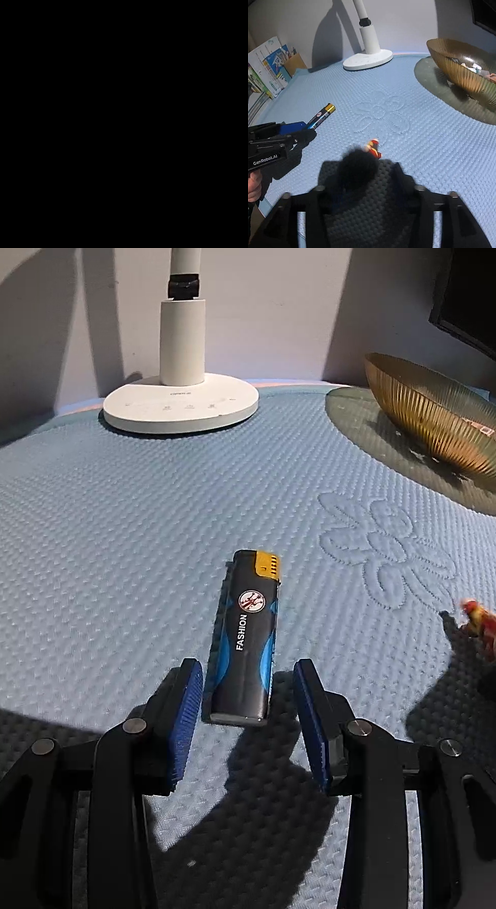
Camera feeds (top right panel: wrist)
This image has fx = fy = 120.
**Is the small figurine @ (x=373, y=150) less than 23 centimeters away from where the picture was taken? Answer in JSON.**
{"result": true}

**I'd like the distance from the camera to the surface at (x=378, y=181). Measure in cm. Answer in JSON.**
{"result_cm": 11.4}

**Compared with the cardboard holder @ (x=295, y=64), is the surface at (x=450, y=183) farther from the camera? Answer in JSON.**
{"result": false}

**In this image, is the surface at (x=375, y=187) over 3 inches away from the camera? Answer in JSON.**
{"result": true}

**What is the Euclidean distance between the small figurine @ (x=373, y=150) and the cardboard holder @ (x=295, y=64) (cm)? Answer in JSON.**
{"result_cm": 56.2}

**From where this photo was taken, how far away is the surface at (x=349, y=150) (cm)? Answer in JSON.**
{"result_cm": 14.7}

